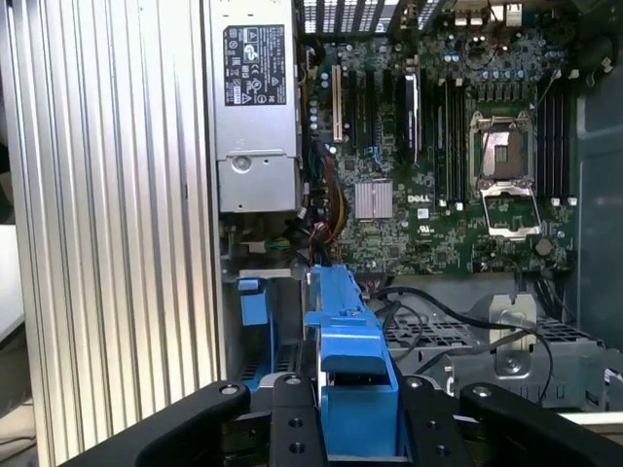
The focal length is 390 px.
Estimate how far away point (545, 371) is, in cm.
40.7
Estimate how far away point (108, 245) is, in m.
0.522
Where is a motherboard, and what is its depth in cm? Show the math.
Pixel: (446, 133)
Endpoints: (437, 30), (448, 273)
Apparent span = √((448 - 437)² + (273 - 30)²) = 243 px
Physical span ≈ 29.9 cm
Distance = focal length · physical span / apparent span = 390 · 29.9 / 243 = 48.0 cm
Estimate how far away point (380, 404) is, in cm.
10.7
